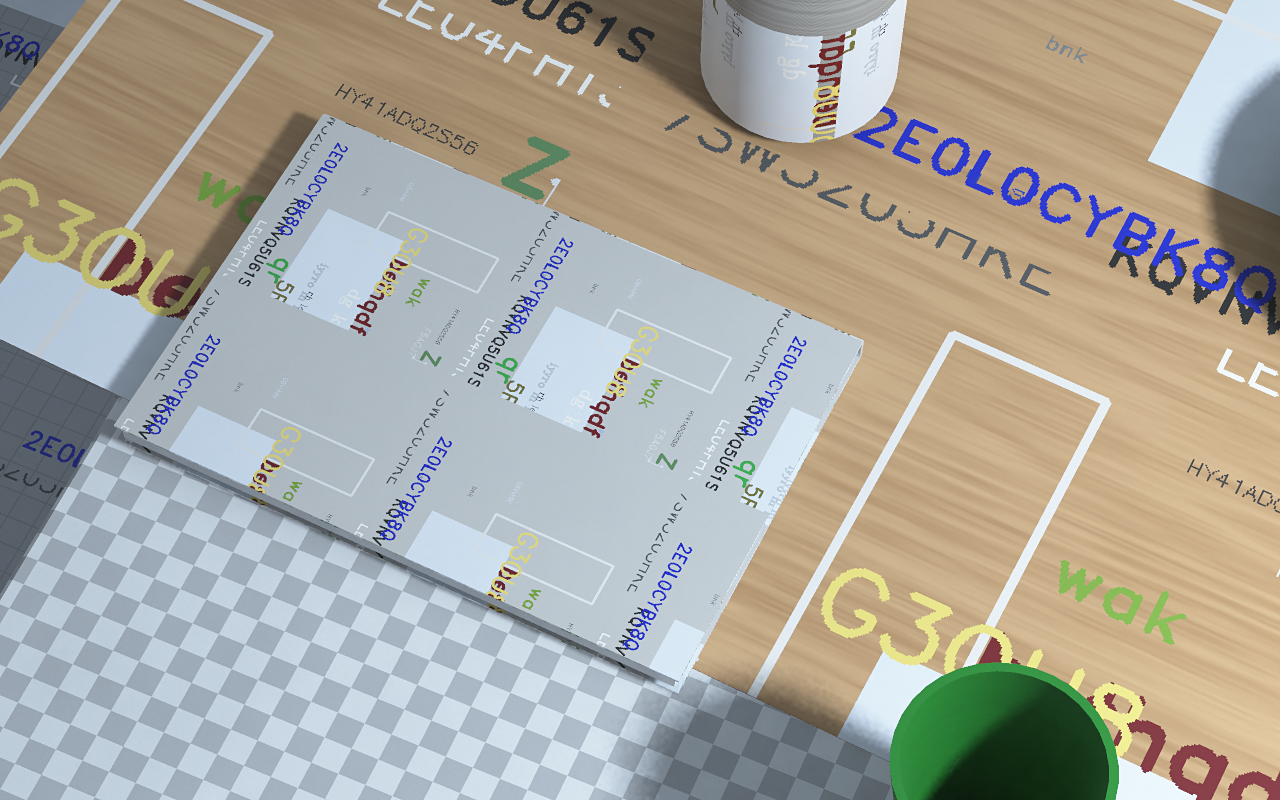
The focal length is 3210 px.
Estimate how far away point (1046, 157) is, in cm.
117.9
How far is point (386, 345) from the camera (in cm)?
112.3
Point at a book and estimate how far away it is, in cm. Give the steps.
Location: (495, 399)
Endpoints: (220, 267), (772, 518)
Apparent size = sqrt((772 - 220)^2 + (518 - 267)^2) = 606 px
Actual size: about 21.7 cm
Depth = focal length * actual size / apparent size = 3210 * 21.7 / 606 = 114.9 cm
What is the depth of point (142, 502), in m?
1.103
